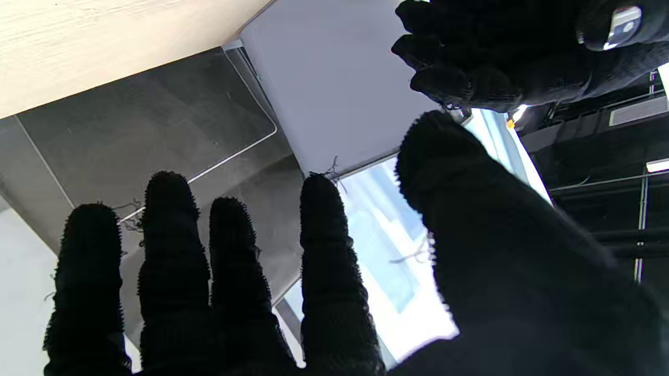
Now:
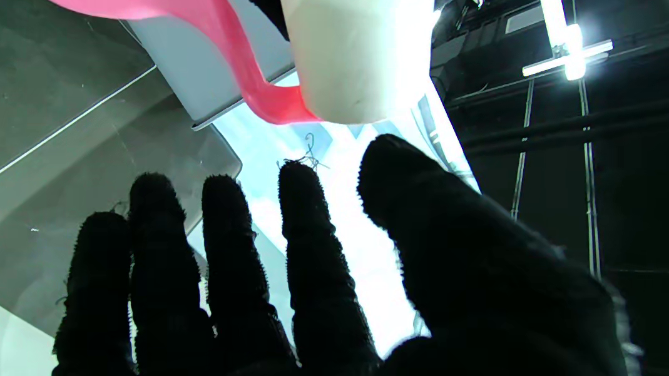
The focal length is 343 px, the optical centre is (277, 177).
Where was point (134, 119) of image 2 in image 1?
[253, 175]
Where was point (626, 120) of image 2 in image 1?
out of view
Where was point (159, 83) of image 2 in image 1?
[277, 146]
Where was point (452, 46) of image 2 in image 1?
[544, 135]
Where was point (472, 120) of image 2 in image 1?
[571, 215]
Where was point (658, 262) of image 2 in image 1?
out of view
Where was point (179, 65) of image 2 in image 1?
[305, 132]
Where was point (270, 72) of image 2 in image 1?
[395, 144]
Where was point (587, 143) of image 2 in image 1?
out of view
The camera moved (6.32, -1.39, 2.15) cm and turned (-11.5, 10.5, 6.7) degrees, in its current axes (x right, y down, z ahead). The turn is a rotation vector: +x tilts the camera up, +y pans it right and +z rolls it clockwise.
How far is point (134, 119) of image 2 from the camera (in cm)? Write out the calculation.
Same point in image 1: (253, 175)
Lens distortion: small
With the camera's turn undone = (253, 175) rotated by (11.5, -10.5, -6.7) degrees = (183, 111)
Disparity in x = 183 - 134 = 49 px
Pixels from centre = 183 - 277 = -94 px
Depth = (focal length * move right - pixels from centre * move ahead) / disparity = (343 * 6.32 - (-94) * 2.15) / 49 = (2167.76 - (-202.1)) / 49 = 2369.86 / 49 = 48.4 cm
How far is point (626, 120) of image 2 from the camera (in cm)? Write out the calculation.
Same point in image 1: out of view, so can't triangulate
Depth ~ 238.9 cm
